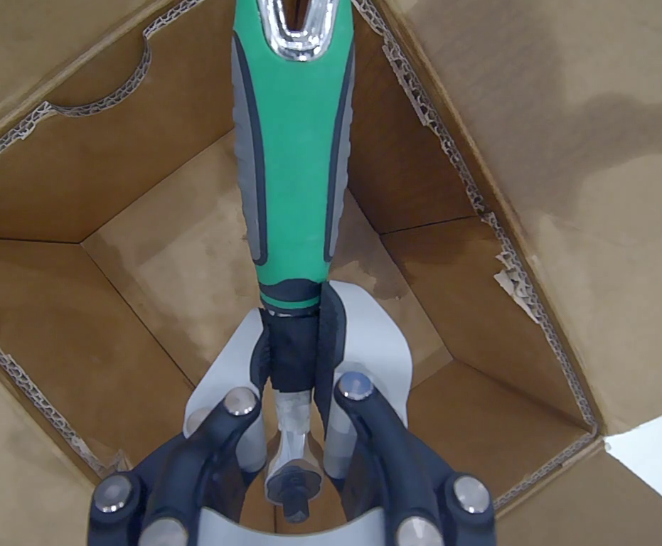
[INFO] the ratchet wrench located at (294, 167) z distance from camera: 8.8 centimeters.
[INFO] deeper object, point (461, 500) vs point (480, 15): Point (480, 15).
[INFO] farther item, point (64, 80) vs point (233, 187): Point (233, 187).
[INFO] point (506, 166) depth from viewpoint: 16.3 centimeters.
